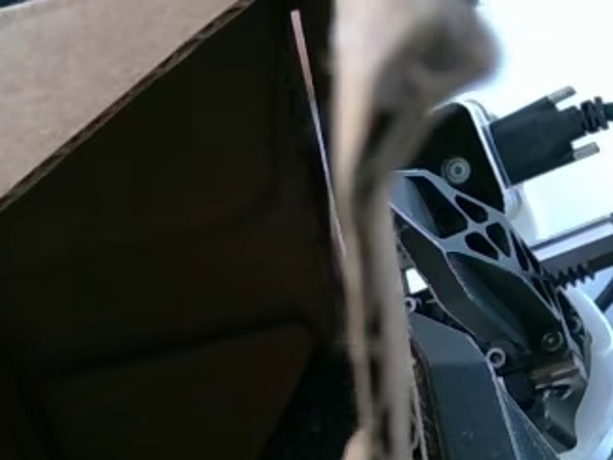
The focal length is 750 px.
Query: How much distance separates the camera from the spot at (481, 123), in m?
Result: ~0.194 m
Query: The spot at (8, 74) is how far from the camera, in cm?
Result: ~6.0 cm
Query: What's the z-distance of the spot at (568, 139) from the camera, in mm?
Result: ~196 mm
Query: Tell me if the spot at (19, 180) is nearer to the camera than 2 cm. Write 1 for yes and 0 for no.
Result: 0
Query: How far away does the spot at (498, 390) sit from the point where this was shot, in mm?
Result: ~74 mm
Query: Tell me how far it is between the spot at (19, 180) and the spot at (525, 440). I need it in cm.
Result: ~5.1 cm
